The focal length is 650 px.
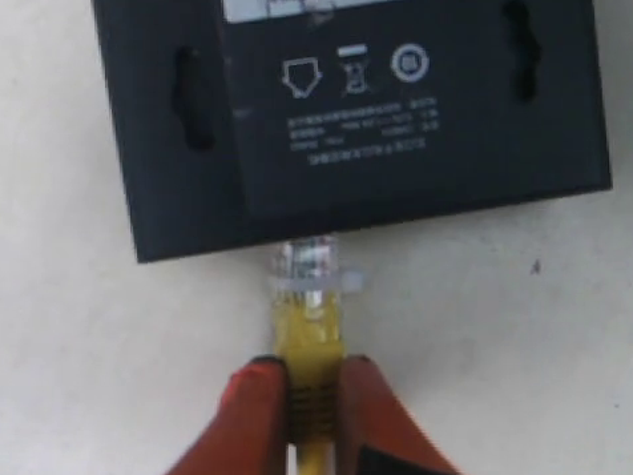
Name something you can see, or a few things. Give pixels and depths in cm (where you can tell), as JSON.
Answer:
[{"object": "black network box", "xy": [412, 139], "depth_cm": 10.3}, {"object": "clear plug", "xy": [310, 266]}]

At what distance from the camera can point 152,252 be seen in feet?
0.340

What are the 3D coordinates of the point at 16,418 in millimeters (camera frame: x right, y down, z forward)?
(-58, 35, 127)

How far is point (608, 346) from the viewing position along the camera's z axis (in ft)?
0.437

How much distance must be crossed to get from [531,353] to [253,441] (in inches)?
2.72

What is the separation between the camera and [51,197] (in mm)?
129

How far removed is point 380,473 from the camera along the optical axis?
80 mm

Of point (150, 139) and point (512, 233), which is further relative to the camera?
point (512, 233)

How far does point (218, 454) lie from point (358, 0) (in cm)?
6.9

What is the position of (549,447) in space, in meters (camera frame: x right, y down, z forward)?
(0.046, 0.042, 0.132)

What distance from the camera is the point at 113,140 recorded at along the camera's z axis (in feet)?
0.427

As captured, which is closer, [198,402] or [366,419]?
[366,419]

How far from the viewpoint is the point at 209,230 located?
10.3 cm

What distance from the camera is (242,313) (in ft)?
0.427

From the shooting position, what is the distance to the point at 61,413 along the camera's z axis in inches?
5.03

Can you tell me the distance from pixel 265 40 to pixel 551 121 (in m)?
0.047

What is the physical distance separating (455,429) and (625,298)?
4.3 cm

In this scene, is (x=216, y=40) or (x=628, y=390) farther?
(x=628, y=390)
